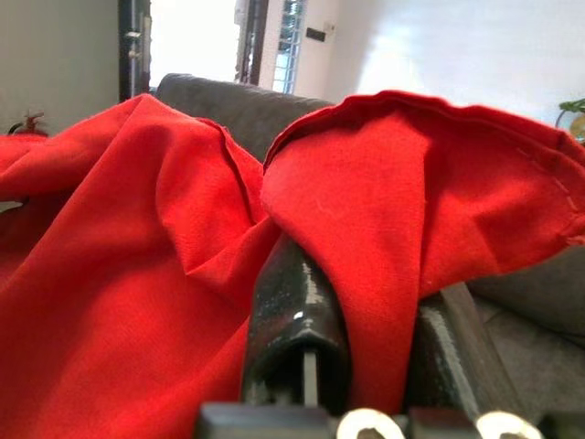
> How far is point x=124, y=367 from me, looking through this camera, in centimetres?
9.0 cm
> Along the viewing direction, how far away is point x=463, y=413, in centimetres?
6.2 cm
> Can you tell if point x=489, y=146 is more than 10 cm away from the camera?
no
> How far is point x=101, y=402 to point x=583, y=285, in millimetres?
491 mm
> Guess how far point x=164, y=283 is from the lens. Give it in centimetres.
9.9 cm
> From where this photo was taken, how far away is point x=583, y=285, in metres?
0.409 m
